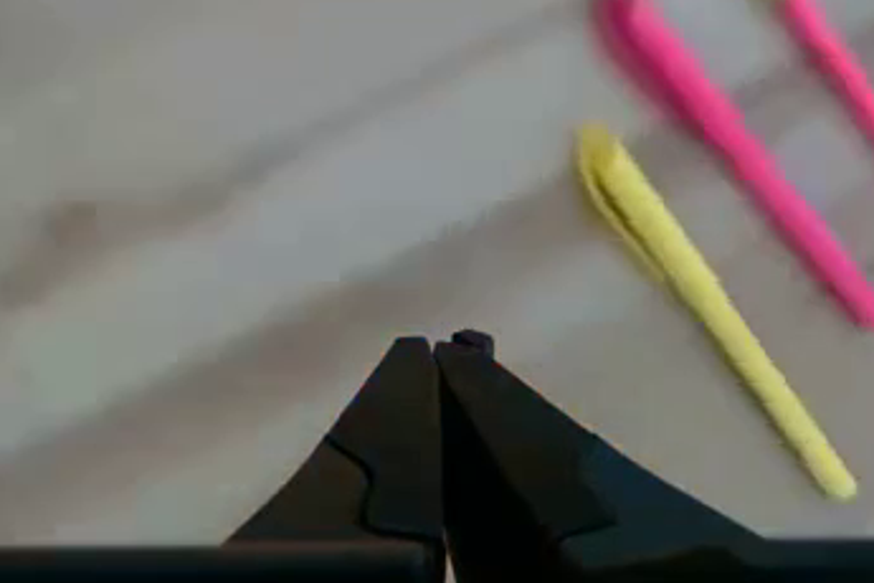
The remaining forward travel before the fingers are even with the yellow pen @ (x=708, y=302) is 5.0 in.
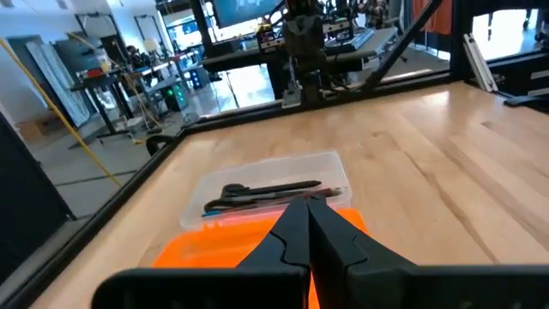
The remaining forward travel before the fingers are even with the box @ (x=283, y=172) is 12.3 in.
